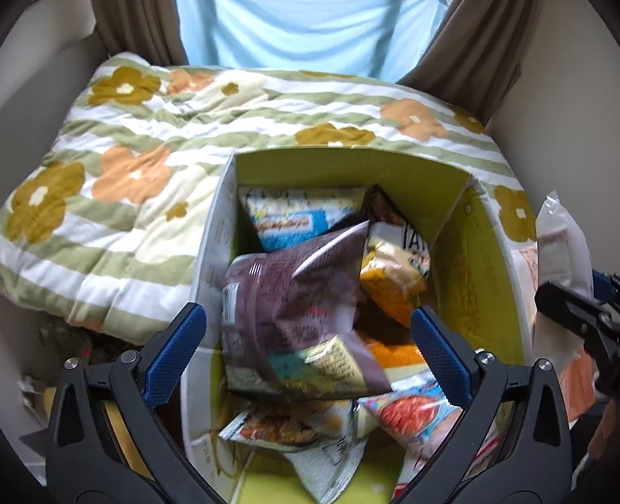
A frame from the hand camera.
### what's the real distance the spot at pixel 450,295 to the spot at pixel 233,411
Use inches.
10.3 in

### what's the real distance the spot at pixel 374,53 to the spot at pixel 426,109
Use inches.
17.0 in

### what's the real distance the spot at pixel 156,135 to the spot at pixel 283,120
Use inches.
16.8 in

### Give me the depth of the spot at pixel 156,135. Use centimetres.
59.7 cm

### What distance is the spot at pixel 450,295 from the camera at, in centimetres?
25.5 cm

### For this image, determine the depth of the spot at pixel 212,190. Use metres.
0.541 m

